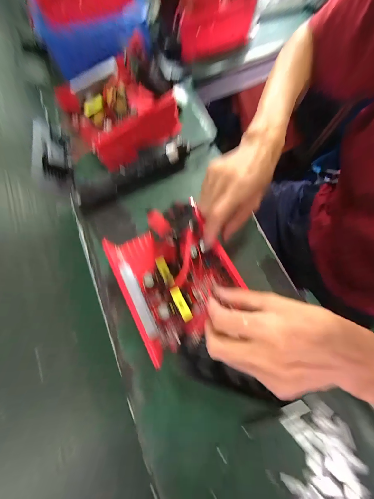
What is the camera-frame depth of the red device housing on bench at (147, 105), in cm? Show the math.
Edges: (118, 55), (168, 139)
Physical size across the view ≈ 17.4 cm
Size in pixels = √((168 − 118)² + (139 − 55)²) = 98 px
Focal length ≈ 180 px
Depth = focal length × physical size / size in pixels = 180 × 17.4 / 98 = 32.0 cm
